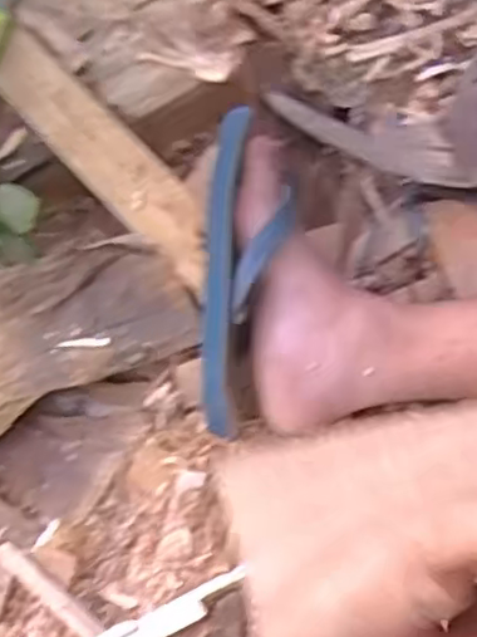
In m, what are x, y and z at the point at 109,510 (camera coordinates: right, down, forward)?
(-0.104, 0.156, 0.633)

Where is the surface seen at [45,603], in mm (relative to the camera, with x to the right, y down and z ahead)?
(-147, 217, 585)

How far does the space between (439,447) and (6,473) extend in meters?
0.522

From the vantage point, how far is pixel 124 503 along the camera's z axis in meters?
0.630

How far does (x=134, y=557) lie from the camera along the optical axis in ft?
1.957

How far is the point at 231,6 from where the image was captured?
825 millimetres

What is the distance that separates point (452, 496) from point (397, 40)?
66.4 cm

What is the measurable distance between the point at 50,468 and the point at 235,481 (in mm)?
465

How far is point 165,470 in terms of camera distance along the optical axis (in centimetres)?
62.4

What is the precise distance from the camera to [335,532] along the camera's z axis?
0.792 ft

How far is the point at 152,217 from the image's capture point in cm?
70.5

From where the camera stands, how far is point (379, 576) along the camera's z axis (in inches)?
9.16

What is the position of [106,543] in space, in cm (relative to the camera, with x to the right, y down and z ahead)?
(-10.5, 17.8, 61.6)

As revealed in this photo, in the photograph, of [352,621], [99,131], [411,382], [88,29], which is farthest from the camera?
[88,29]

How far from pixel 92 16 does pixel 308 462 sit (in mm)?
717

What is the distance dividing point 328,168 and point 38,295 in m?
0.261

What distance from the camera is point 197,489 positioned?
0.594 metres

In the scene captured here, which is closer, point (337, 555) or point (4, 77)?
point (337, 555)

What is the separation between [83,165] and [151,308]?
19.5 cm

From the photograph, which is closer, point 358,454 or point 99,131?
point 358,454

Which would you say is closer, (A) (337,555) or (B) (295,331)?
(A) (337,555)

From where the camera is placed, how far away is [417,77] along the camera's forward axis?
0.811 meters

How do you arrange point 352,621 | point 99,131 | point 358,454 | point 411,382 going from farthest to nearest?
point 99,131, point 411,382, point 358,454, point 352,621
